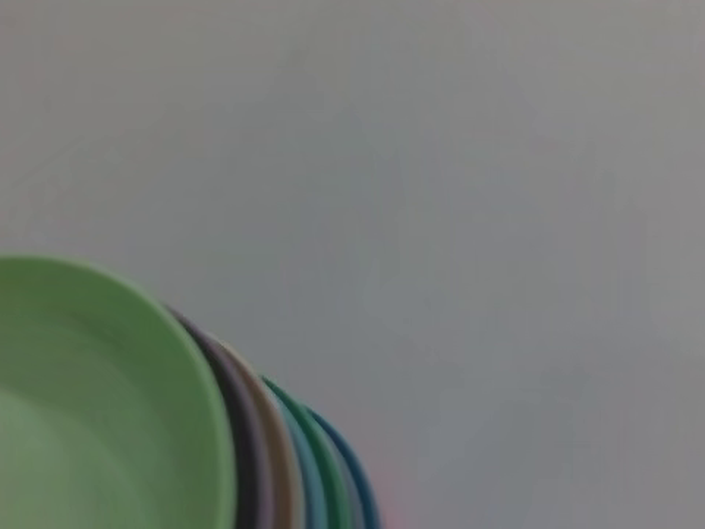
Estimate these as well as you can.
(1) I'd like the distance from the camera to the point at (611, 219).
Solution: 50.9 cm
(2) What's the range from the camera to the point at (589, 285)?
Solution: 50.0 cm
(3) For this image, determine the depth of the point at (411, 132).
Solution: 55.8 cm
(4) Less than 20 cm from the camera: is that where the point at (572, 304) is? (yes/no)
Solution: no
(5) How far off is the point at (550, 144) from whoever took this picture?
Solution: 53.2 cm
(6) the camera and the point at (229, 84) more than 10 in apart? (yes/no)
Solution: yes
